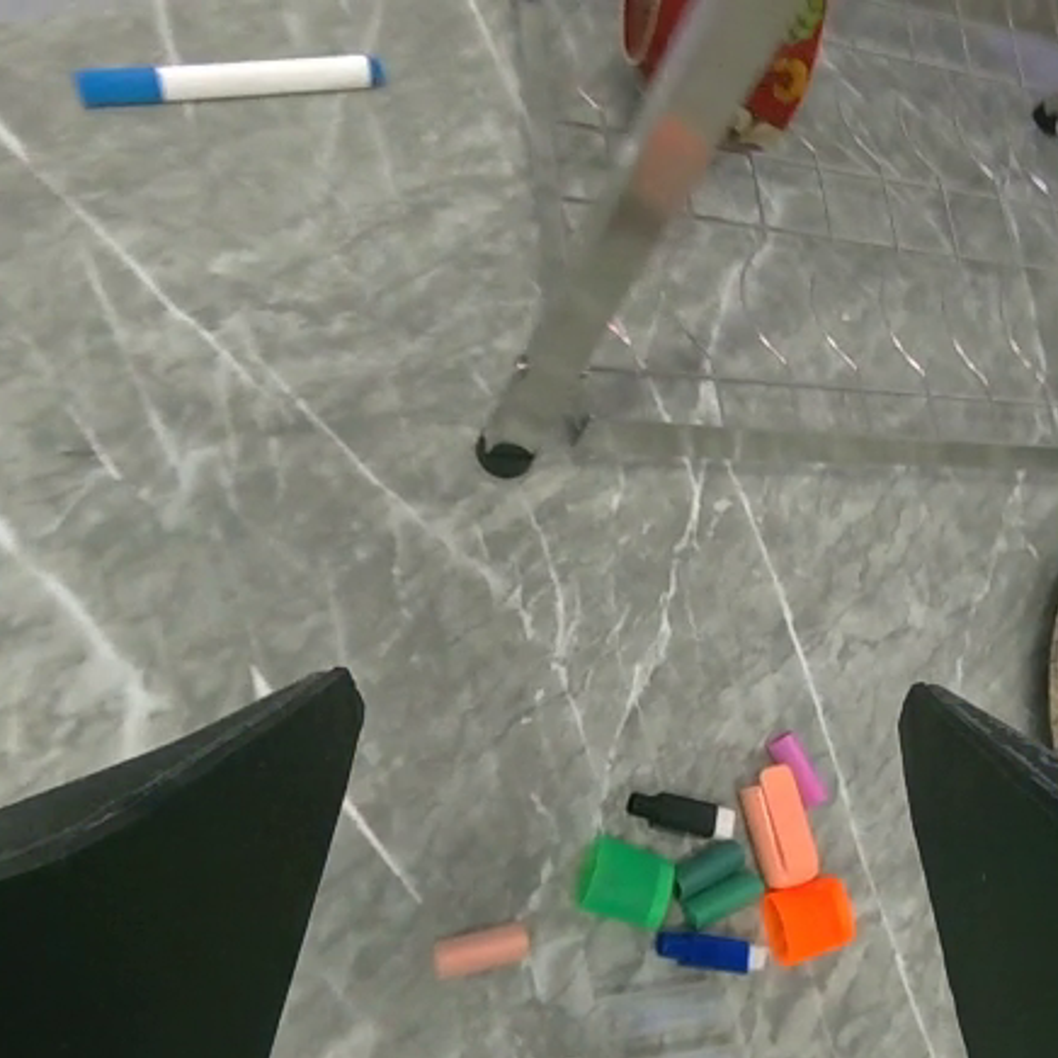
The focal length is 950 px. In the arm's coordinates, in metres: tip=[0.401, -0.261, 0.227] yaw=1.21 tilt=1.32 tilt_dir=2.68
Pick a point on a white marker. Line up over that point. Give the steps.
White marker: pixel (314, 74)
Spot straight below the gripper: (427, 867)
Offset right in the picture ≈ -0.089 m
Offset up in the picture ≈ 0.322 m
Picture right, in the arm's axes = (cos(yaw), sin(yaw)) = (cos(1.21), sin(1.21)) = (0.353, 0.936)
Picture up, in the arm's axes = (-sin(yaw), cos(yaw)) = (-0.936, 0.353)
Move = offset right × picture right + offset up × picture up = -0.089 × (0.353, 0.936) + 0.322 × (-0.936, 0.353) = (-0.333, 0.030) m
Goal = tip + move = (0.401, -0.261) + (-0.333, 0.030) = (0.068, -0.231) m
Distance to move = √((-0.333)² + 0.030²) = 0.334 m
Lined up already (within 0.02 m)? 0.334 ≥ 0.02, so no
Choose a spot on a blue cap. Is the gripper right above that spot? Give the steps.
Blue cap: pixel (137, 83)
Spot straight below the gripper: (427, 867)
Offset right in the picture ≈ -0.151 m
Offset up in the picture ≈ 0.288 m
Picture right, in the arm's axes = (cos(yaw), sin(yaw)) = (cos(1.21), sin(1.21)) = (0.353, 0.936)
Picture up, in the arm's axes = (-sin(yaw), cos(yaw)) = (-0.936, 0.353)
Move = offset right × picture right + offset up × picture up = -0.151 × (0.353, 0.936) + 0.288 × (-0.936, 0.353) = (-0.323, -0.040) m
Goal = tip + move = (0.401, -0.261) + (-0.323, -0.040) = (0.078, -0.301) m
Distance to move = √((-0.323)² + (-0.040)²) = 0.325 m
Lined up (within 0.02 m)? 0.325 ≥ 0.02, so no
